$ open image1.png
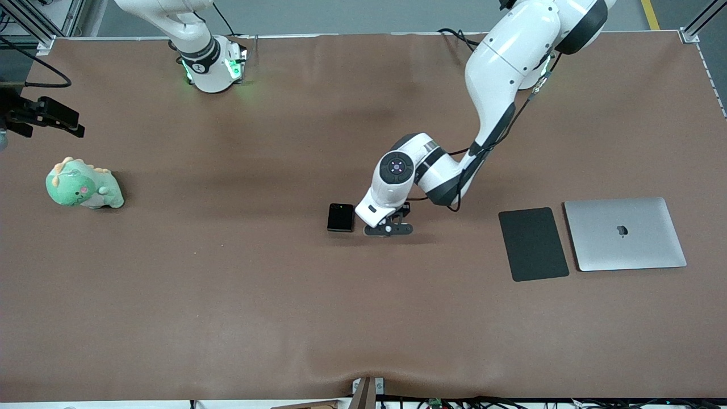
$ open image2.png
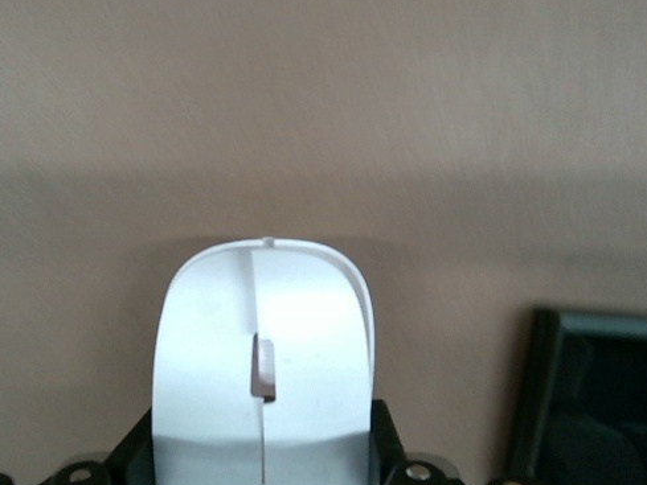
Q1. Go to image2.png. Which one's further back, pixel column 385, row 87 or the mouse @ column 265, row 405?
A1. pixel column 385, row 87

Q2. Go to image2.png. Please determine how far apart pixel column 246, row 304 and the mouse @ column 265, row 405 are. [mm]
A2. 27 millimetres

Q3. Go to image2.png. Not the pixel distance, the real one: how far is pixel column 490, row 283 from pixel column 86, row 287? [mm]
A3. 129 millimetres

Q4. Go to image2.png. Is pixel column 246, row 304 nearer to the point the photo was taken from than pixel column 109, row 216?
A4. yes

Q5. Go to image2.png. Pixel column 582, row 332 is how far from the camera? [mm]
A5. 165 millimetres

